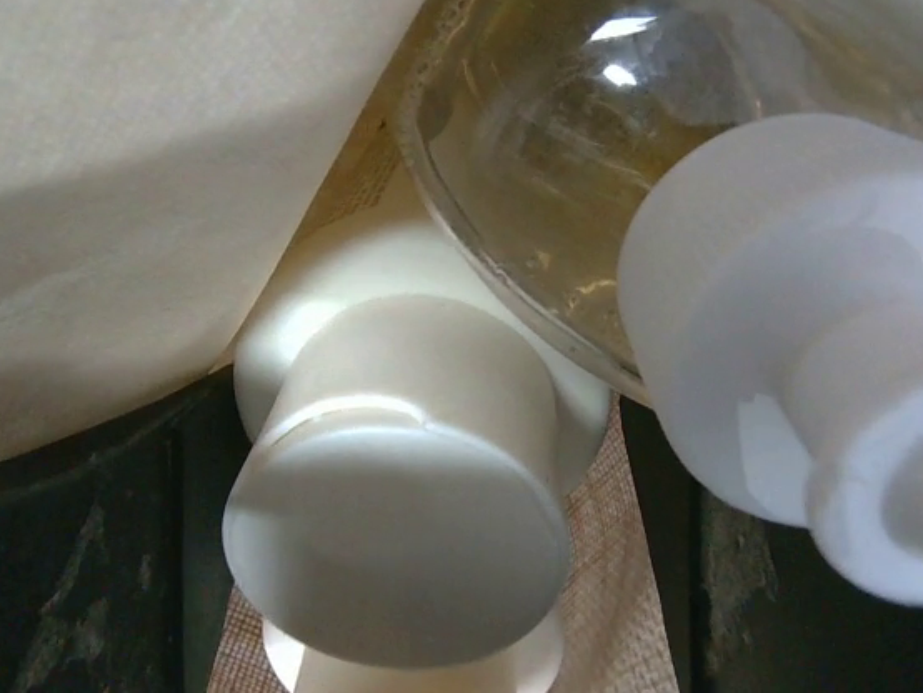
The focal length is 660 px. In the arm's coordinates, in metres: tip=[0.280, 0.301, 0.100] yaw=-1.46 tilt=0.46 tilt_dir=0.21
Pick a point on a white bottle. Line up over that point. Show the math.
White bottle: at (422, 433)
Where the gripper would land: (460, 362)
Gap right in the image ~ -0.001 m
Gap up in the image ~ 0.026 m (as if seen from straight overhead; perspective puts the point's pixel below the landing spot)
Image right, in the arm's axes = (cos(yaw), sin(yaw)) = (cos(-1.46), sin(-1.46)) = (0.111, -0.994)
Image up, in the arm's axes = (-sin(yaw), cos(yaw)) = (0.994, 0.111)
Move = gap right * image right + gap up * image up = -0.001 * (0.111, -0.994) + 0.026 * (0.994, 0.111) = (0.026, 0.004) m
New position = tip + move = (0.280, 0.301) + (0.026, 0.004) = (0.306, 0.305) m
Distance to move = sqrt(0.026**2 + 0.004**2) = 0.026 m
Lined up to begin with (within 0.02 m)? 0.026 >= 0.02, so no
